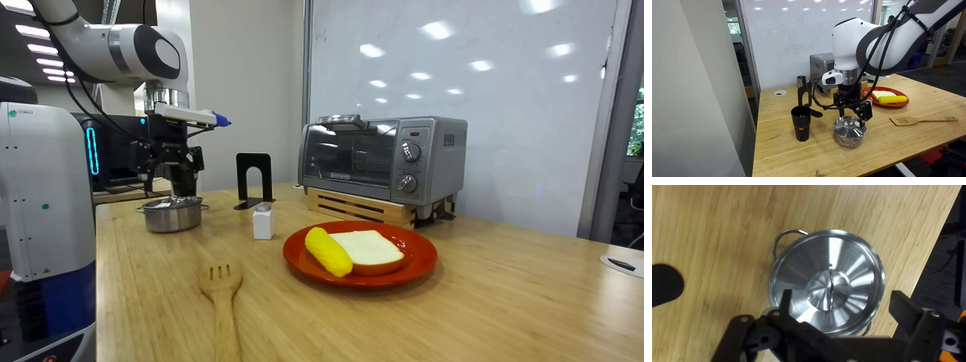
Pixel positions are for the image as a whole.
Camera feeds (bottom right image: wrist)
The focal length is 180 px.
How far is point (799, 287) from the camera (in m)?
0.17
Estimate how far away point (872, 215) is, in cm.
22.9
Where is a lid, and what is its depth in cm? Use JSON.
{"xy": [818, 281], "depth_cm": 17.5}
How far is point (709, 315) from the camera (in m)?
0.24
